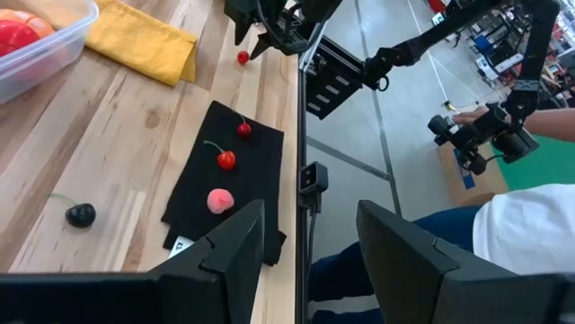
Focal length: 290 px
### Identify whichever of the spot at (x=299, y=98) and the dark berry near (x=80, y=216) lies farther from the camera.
The spot at (x=299, y=98).

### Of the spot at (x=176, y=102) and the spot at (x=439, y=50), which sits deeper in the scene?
The spot at (x=439, y=50).

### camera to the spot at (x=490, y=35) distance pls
5448 millimetres.

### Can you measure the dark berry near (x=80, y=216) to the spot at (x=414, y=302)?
335 millimetres.

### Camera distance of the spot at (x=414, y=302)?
69 millimetres.

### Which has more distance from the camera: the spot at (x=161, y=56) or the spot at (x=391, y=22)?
The spot at (x=391, y=22).

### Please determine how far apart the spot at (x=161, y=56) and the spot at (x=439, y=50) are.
5802 millimetres.

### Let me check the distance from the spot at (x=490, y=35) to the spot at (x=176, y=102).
6811 millimetres.

